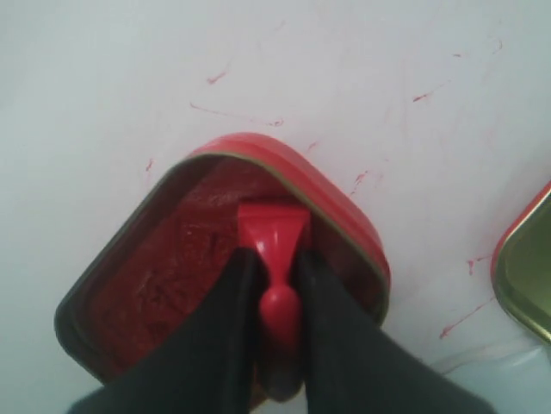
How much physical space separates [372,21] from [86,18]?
0.12 meters

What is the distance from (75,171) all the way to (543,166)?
0.680ft

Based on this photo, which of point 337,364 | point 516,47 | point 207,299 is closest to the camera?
point 337,364

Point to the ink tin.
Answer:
(346, 220)

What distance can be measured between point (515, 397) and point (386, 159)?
0.13 m

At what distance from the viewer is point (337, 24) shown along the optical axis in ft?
0.60

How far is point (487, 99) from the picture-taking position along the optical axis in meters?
0.18

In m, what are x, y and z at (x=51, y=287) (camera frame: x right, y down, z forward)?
(-0.104, 0.047, 0.199)

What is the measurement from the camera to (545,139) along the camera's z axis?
0.19 metres

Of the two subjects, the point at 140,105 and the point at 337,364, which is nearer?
the point at 337,364

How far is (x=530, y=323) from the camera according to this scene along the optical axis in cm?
18.6

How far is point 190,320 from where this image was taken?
0.08m

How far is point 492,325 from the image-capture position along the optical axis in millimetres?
196

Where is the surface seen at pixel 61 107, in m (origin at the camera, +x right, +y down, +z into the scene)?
(-0.095, -0.036, 0.191)

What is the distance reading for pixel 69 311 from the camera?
0.585 feet

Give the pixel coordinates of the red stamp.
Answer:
(274,226)

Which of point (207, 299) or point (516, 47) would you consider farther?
point (516, 47)

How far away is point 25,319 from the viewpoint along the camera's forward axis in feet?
0.66
